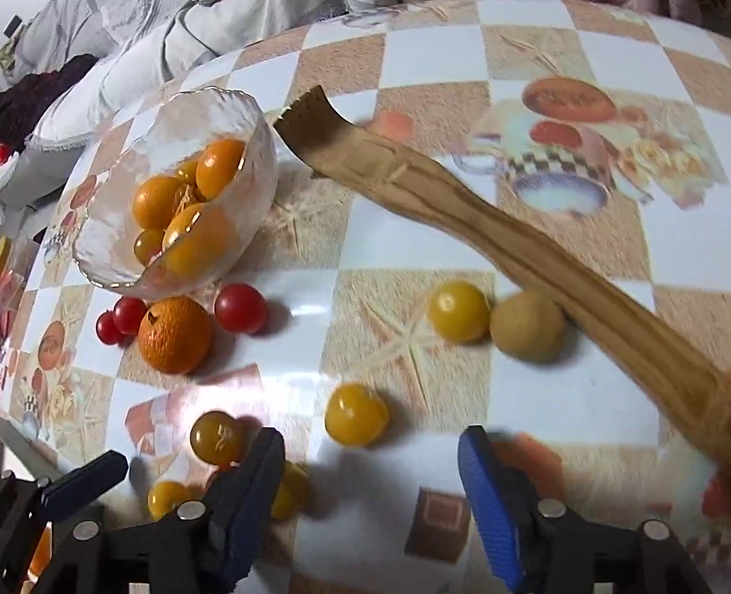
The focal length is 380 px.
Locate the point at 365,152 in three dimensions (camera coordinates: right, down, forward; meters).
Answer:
(0.000, -0.071, 0.177)

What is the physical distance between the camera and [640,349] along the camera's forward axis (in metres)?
0.104

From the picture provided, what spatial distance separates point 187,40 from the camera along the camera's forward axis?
763 mm

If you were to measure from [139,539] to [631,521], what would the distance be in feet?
0.488

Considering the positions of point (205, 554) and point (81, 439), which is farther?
point (81, 439)

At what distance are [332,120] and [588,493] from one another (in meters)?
0.208

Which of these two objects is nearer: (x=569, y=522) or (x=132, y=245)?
(x=569, y=522)

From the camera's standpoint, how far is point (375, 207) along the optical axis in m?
0.172

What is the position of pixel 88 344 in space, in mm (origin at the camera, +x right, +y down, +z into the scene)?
(-188, 26, 206)

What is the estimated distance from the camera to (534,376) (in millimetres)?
121

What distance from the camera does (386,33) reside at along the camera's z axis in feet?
0.732

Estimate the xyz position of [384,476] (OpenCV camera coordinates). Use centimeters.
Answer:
(0.7, 6.3, 12.3)

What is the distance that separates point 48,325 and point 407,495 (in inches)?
12.35

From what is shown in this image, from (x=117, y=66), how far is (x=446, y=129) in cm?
131.1

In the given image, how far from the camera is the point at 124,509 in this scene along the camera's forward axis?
0.150 m

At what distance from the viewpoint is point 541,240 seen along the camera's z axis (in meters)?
0.132

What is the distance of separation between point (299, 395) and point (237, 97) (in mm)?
154

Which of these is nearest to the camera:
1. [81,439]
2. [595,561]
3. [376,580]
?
[595,561]

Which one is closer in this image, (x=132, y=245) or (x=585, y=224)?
(x=585, y=224)

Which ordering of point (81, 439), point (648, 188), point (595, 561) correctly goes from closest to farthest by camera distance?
point (595, 561) → point (648, 188) → point (81, 439)

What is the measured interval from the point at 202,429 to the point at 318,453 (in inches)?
1.83

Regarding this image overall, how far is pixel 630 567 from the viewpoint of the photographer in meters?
0.050

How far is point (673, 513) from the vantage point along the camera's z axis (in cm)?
8.4
